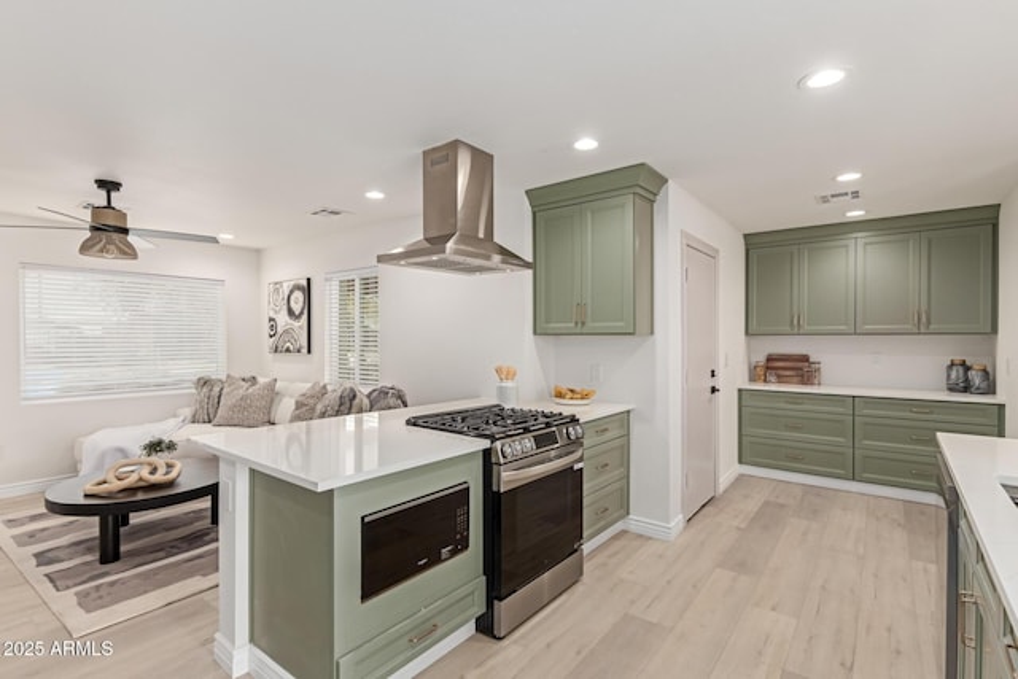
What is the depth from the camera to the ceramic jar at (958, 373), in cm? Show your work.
Edge pixels: (957, 358), (957, 392)
True size across the view ≈ 29.7 cm
Size in pixels = 392 − 358 = 34 px
Focal length ≈ 520 px
Depth = focal length × true size / size in pixels = 520 × 29.7 / 34 = 454.2 cm
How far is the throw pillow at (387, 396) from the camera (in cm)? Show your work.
Edge pixels: (367, 399), (406, 394)
True size across the view ≈ 32.2 cm
Size in pixels = √((406 − 367)² + (399 − 394)²) = 39 px
Depth = focal length × true size / size in pixels = 520 × 32.2 / 39 = 429.3 cm
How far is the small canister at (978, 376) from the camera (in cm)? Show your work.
Edge pixels: (979, 363), (979, 394)
True size across the view ≈ 26.1 cm
Size in pixels = 394 − 363 = 31 px
Depth = focal length × true size / size in pixels = 520 × 26.1 / 31 = 437.8 cm
